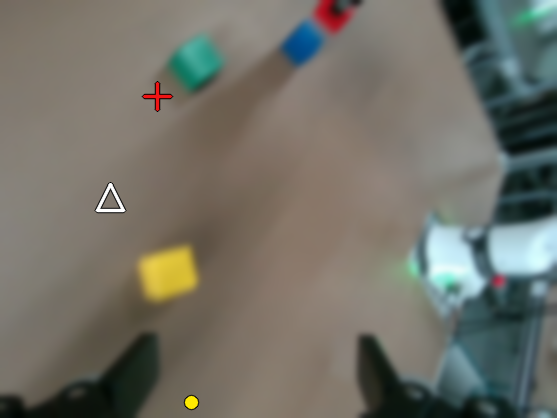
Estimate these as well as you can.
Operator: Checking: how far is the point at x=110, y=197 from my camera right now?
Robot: 413 millimetres.
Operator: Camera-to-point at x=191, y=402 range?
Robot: The depth is 446 millimetres.
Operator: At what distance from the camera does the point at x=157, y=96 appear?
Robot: It's 464 millimetres away.
